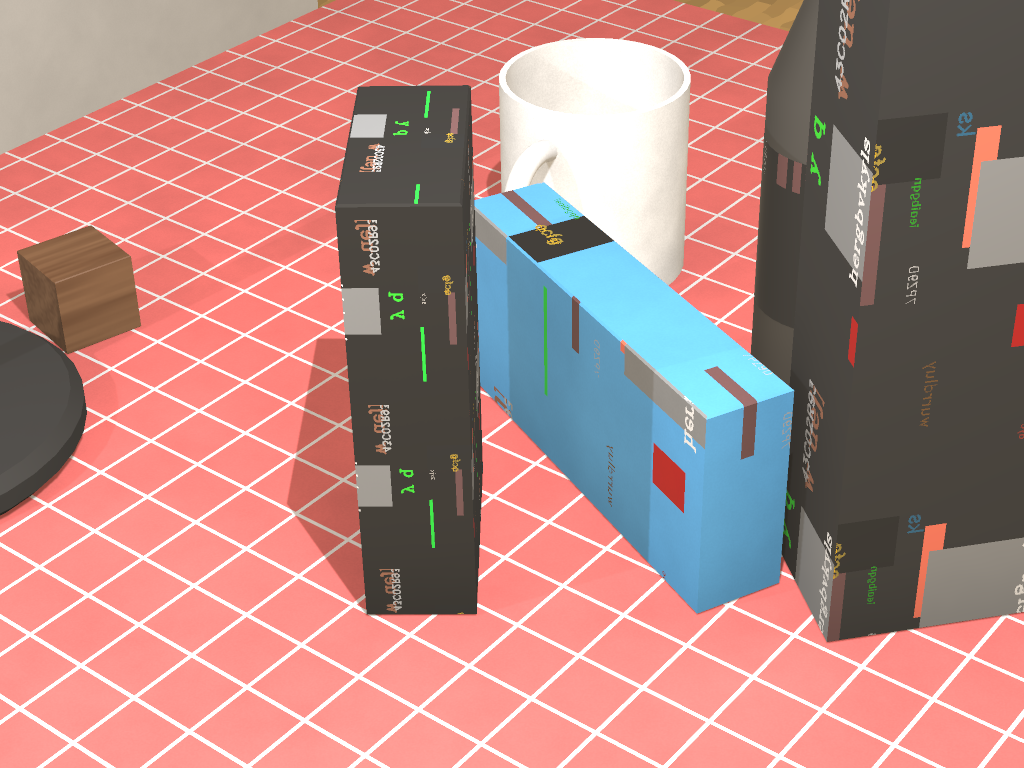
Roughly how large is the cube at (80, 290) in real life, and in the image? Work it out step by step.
True size ≈ 5.2 cm
Endpoints: (61, 235), (98, 342)
Size in pixels = √((98 - 61)² + (342 - 235)²) = 113 px
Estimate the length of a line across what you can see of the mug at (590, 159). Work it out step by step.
True size ≈ 8.4 cm
Endpoints: (501, 156), (686, 163)
Size in pixels = √((686 - 501)² + (163 - 156)²) = 185 px
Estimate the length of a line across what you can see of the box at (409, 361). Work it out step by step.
True size ≈ 19.1 cm
Endpoints: (401, 86), (417, 613)
Size in pixels = √((417 - 401)² + (613 - 86)²) = 527 px
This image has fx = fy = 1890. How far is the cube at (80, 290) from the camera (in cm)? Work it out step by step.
Distance from the camera = focal length · true size / size in pixels = 1890 · 5.2 / 113 = 87.0 cm
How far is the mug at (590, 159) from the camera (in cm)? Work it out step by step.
Distance from the camera = focal length · true size / size in pixels = 1890 · 8.4 / 185 = 85.8 cm
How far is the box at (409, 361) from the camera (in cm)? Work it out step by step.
Distance from the camera = focal length · true size / size in pixels = 1890 · 19.1 / 527 = 68.5 cm
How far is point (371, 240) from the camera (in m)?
0.61
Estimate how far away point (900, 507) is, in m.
0.65
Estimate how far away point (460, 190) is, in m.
0.61
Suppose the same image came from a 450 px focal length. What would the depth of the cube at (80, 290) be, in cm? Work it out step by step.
Distance from the camera = focal length · true size / size in pixels = 450 · 5.2 / 113 = 20.7 cm
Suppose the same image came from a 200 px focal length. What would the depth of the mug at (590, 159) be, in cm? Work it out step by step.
Distance from the camera = focal length · true size / size in pixels = 200 · 8.4 / 185 = 9.1 cm
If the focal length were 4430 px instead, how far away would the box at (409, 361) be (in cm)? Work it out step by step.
Distance from the camera = focal length · true size / size in pixels = 4430 · 19.1 / 527 = 160.6 cm
